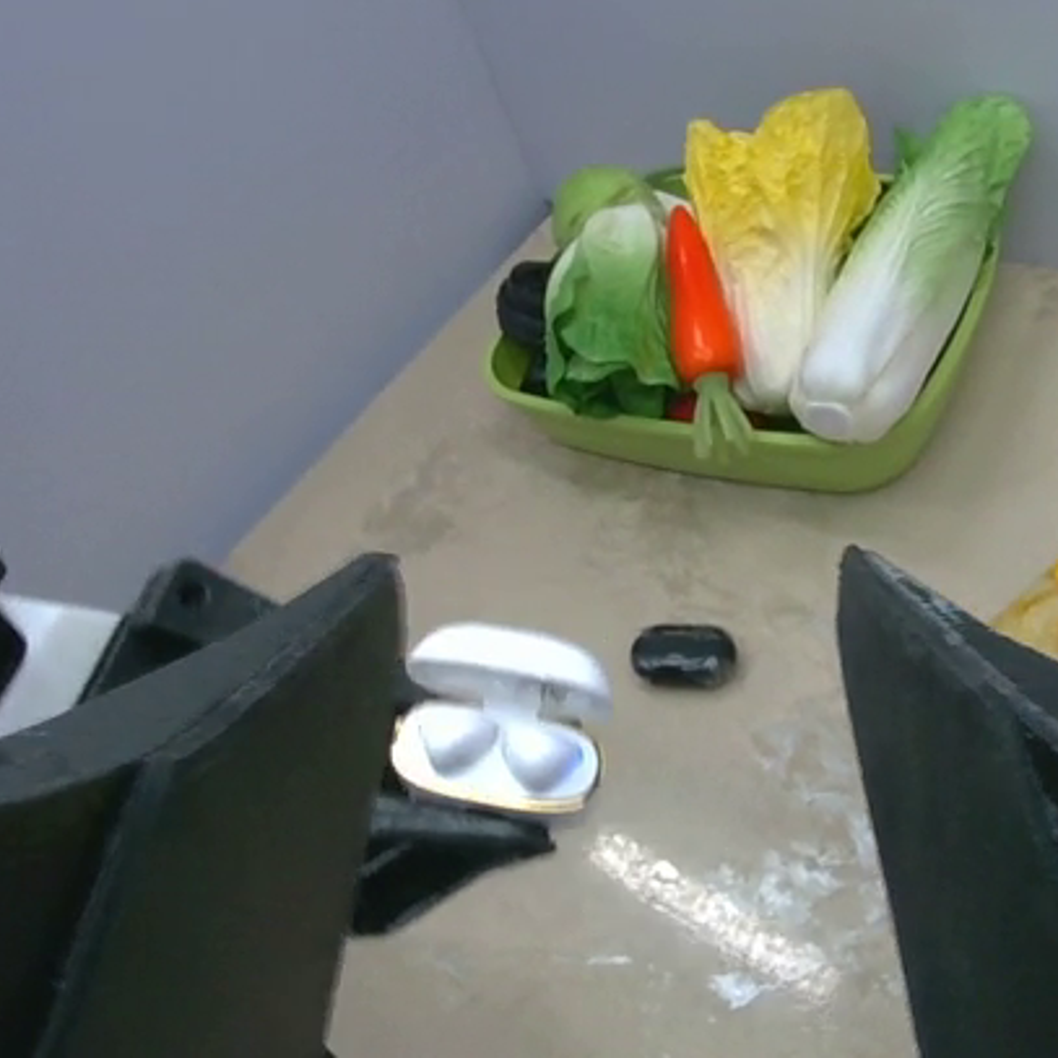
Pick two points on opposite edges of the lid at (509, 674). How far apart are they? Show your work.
Real size ~ 1.9 cm
Opposite edges: (505, 703), (517, 631)
Apparent size = sqrt((517 - 505)**2 + (703 - 631)**2) = 73 px
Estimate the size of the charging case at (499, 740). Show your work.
Real size ~ 4.4 cm
Opposite edges: (488, 810), (518, 630)
Apparent size = sqrt((518 - 488)**2 + (810 - 630)**2) = 182 px
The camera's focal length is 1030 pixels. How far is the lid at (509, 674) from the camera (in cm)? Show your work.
Distance from the camera = focal length * real size / apparent size = 1030 * 1.9 / 73 = 26.8 cm
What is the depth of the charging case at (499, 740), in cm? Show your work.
Distance from the camera = focal length * real size / apparent size = 1030 * 4.4 / 182 = 24.9 cm
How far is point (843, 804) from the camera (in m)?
0.55
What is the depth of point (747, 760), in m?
0.59
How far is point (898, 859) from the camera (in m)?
0.11
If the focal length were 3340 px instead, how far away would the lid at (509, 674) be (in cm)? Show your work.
Distance from the camera = focal length * real size / apparent size = 3340 * 1.9 / 73 = 86.9 cm
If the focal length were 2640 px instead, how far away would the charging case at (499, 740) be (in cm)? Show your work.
Distance from the camera = focal length * real size / apparent size = 2640 * 4.4 / 182 = 63.8 cm
